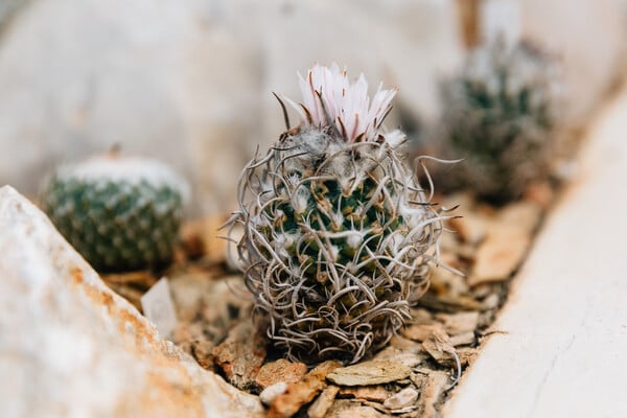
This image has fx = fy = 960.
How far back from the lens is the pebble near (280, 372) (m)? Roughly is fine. Looks like 0.28 metres.
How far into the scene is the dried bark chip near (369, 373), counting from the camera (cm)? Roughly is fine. The dried bark chip near (369, 373) sits about 28 centimetres away.
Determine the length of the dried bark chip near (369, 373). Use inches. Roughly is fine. close to 1 inch
